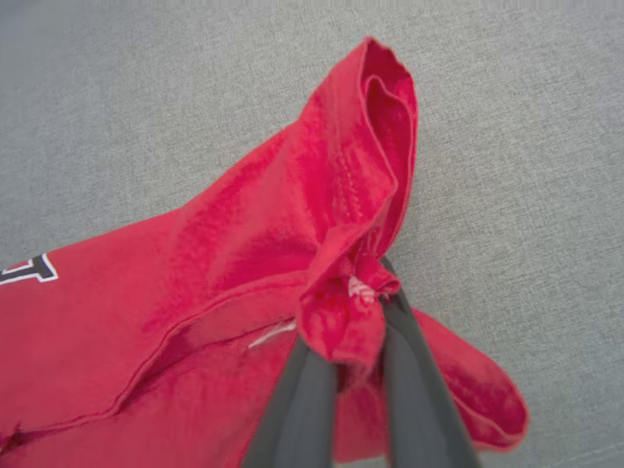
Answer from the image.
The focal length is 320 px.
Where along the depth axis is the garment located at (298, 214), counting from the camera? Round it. 5 in.
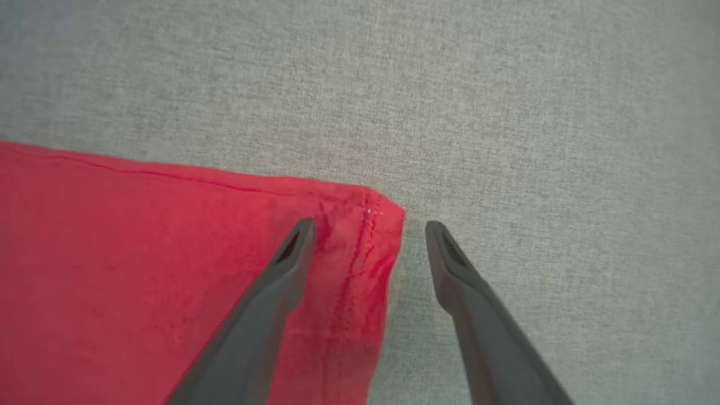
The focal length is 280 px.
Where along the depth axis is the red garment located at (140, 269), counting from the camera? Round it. 4 in.
